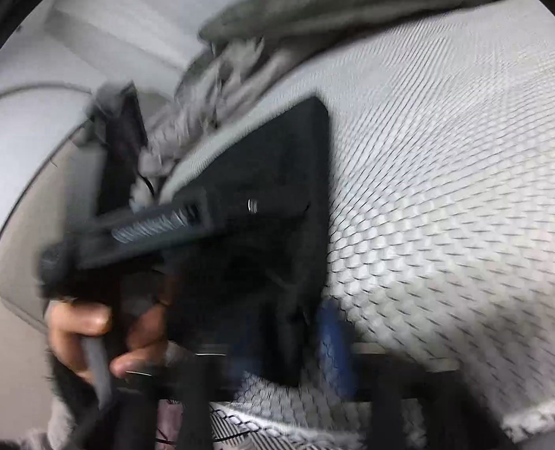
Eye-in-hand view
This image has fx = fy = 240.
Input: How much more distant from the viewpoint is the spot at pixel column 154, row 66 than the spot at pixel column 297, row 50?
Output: 100.1 cm
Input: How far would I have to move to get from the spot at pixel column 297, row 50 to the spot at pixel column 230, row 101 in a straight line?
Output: 24.3 cm
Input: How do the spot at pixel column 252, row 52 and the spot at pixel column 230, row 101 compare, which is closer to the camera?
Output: the spot at pixel column 252, row 52
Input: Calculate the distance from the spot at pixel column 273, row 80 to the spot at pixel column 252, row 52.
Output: 10.7 cm
